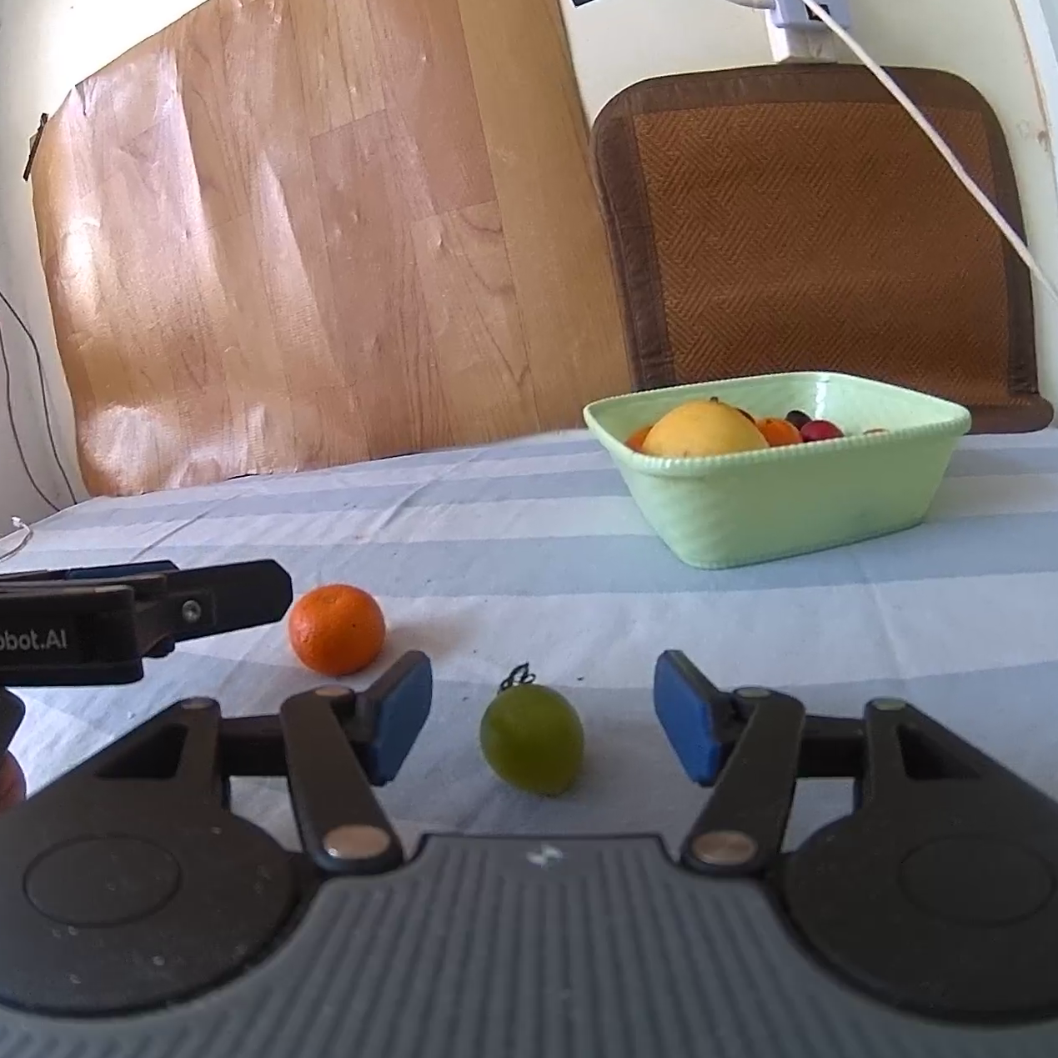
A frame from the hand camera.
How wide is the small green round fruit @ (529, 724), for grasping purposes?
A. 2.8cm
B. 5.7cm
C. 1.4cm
A
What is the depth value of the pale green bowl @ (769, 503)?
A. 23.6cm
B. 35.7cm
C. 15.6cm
A
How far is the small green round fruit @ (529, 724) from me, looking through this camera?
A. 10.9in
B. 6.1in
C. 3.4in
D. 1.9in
B
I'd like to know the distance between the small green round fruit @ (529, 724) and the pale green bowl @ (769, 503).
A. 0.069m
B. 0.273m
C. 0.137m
C
